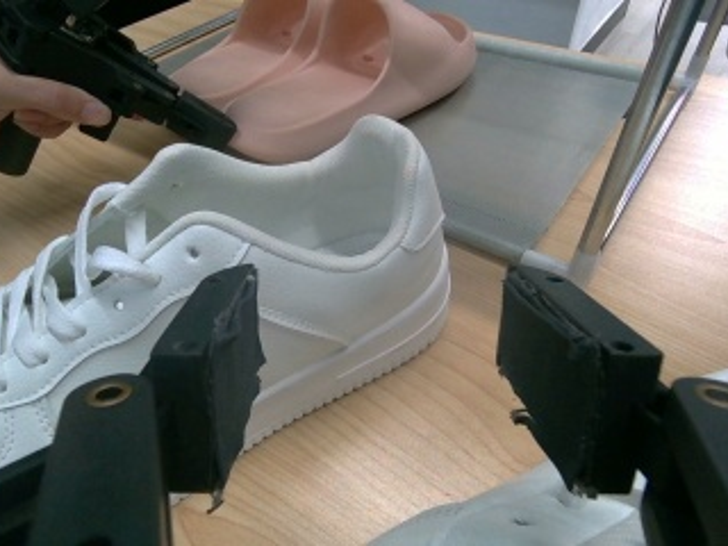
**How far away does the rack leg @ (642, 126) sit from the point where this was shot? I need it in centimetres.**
Somewhere near 20.1 cm.

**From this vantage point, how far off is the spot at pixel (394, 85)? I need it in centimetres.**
It's 37.3 cm away.

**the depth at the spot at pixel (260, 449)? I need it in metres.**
0.214 m.

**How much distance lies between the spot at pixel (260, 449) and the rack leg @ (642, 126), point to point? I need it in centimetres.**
About 20.7 cm apart.

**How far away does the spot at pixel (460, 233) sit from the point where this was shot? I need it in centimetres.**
I'd estimate 29.7 cm.

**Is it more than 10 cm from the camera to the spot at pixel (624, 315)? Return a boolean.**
true

